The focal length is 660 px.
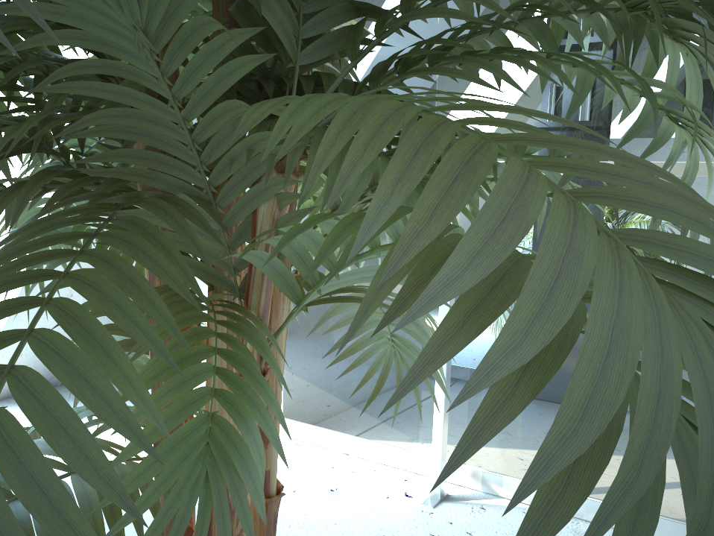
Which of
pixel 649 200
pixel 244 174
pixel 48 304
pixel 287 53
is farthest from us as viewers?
pixel 287 53

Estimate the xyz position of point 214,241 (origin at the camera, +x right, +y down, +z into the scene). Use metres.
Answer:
(-0.11, -0.02, 0.51)

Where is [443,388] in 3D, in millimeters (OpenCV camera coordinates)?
(108, 149, 822)

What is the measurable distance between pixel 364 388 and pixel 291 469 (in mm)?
305

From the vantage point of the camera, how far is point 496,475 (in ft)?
5.66

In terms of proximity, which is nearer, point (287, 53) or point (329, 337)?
point (287, 53)

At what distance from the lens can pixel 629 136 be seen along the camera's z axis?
2.07ft

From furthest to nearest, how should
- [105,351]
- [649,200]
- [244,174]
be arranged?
[244,174] → [105,351] → [649,200]

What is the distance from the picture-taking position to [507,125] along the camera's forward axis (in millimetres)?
272

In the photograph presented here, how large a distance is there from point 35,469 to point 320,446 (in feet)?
5.89

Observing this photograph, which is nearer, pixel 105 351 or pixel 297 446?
pixel 105 351

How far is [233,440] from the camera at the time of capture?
402 millimetres

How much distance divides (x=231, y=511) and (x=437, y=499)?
1221 mm

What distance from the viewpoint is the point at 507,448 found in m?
1.71

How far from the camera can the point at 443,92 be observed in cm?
33

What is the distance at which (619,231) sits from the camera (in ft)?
0.70

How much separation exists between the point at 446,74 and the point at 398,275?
242mm

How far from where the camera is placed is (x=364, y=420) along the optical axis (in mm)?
1940

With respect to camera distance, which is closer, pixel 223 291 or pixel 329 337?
pixel 223 291

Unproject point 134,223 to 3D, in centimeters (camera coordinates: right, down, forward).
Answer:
(-15, -3, 45)

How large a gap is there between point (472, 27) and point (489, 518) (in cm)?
140

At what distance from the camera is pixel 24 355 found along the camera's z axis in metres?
2.30

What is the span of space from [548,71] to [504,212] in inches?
16.9
